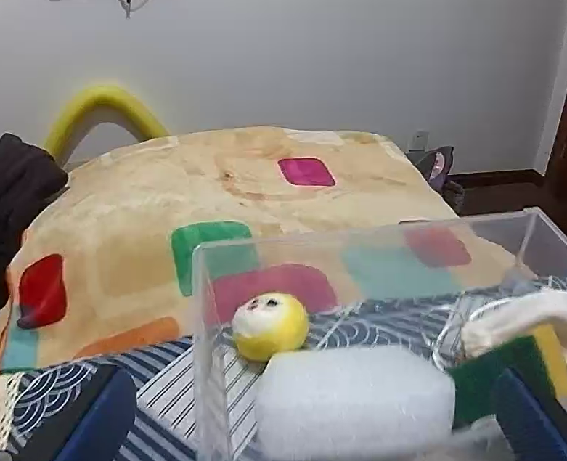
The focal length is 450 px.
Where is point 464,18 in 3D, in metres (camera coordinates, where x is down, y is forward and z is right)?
(-0.890, 1.597, 0.736)

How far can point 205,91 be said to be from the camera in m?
1.460

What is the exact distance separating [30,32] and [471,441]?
4.941 feet

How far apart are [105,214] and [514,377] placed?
55.2cm

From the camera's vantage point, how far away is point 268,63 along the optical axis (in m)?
1.481

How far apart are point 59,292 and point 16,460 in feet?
1.607

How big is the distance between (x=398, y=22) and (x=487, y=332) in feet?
5.163

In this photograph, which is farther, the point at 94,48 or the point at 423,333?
the point at 94,48

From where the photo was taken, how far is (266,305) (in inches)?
10.98

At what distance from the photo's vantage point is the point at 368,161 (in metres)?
0.837

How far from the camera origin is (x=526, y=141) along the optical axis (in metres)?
2.078

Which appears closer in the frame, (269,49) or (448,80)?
(269,49)

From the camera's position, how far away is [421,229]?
0.966 ft

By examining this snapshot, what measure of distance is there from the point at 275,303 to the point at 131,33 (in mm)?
1296

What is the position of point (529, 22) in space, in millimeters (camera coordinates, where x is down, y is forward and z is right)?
(-987, 1694, 1127)

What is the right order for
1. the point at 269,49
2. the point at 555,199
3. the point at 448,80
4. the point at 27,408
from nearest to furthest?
1. the point at 27,408
2. the point at 269,49
3. the point at 448,80
4. the point at 555,199

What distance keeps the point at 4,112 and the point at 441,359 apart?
1.497 metres

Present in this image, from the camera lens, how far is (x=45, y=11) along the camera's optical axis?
1.133 meters

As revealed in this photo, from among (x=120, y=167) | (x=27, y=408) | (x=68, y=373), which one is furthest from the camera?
(x=120, y=167)

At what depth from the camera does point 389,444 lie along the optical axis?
153 mm

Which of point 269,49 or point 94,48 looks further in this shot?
point 269,49

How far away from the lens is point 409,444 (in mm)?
153

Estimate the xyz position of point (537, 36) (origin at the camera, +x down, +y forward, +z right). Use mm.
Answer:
(-946, 1744, 1196)
